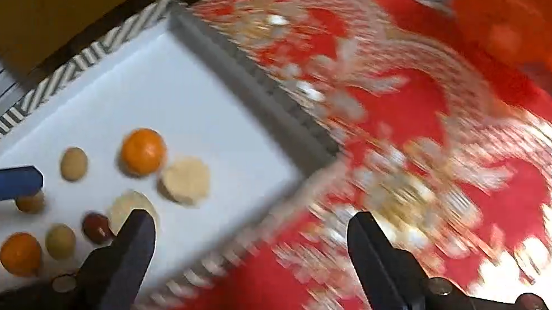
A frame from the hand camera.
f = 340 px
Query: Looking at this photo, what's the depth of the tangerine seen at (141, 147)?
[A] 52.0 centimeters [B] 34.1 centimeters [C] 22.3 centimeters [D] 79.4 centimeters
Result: [C]
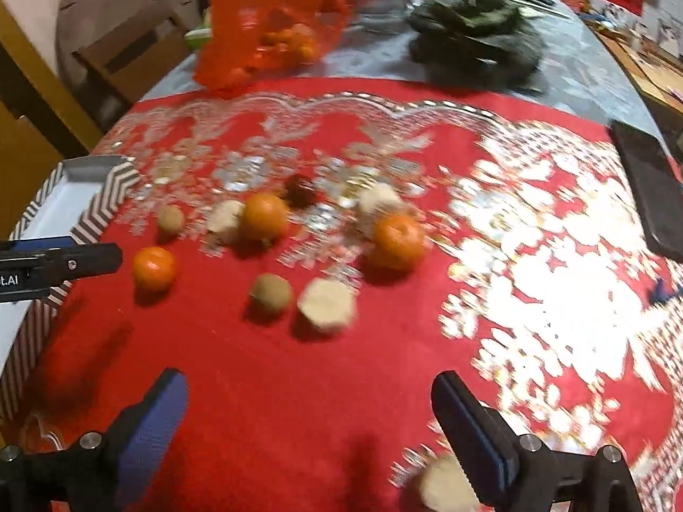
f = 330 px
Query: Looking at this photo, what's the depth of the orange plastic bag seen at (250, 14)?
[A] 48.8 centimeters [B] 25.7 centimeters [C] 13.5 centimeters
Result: [B]
